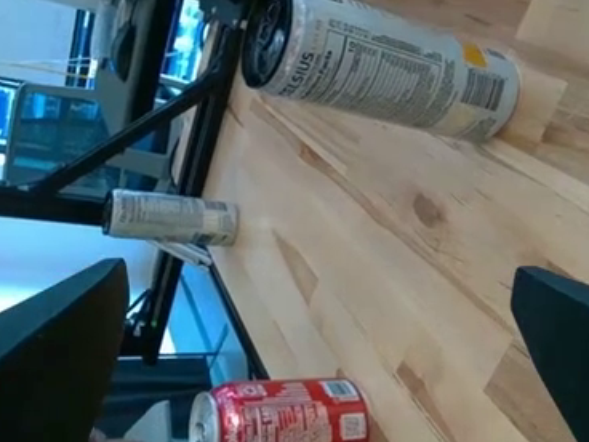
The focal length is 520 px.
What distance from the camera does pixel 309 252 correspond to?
0.501 meters

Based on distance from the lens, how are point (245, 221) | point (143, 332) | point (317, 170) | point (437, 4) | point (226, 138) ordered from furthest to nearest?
point (143, 332), point (226, 138), point (245, 221), point (317, 170), point (437, 4)

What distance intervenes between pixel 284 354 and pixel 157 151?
1.109m

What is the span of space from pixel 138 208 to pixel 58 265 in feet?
9.892

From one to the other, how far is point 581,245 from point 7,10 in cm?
295.1

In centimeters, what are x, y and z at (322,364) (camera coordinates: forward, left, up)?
(46.3, -2.4, -12.6)

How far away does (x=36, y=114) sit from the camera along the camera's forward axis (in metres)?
2.504

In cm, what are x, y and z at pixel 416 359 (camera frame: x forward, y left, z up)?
(36.2, -8.4, -9.5)

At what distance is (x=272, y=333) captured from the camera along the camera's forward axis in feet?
1.808

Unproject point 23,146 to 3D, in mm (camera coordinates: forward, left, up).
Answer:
(2532, 1359, 373)

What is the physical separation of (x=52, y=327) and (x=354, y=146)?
1.297ft

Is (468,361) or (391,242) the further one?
(391,242)

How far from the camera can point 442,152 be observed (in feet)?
1.174

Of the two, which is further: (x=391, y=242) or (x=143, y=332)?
(x=143, y=332)

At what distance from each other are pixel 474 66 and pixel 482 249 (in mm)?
110

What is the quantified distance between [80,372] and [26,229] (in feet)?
11.666

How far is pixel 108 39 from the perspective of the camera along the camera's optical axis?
1.337m

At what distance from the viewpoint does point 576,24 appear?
277 mm

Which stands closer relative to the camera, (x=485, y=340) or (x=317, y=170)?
(x=485, y=340)

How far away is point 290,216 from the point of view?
0.544m

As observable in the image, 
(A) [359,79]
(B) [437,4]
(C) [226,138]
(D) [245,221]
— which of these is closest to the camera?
(A) [359,79]

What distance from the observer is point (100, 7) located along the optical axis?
1.317 meters

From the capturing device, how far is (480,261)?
1.054 ft
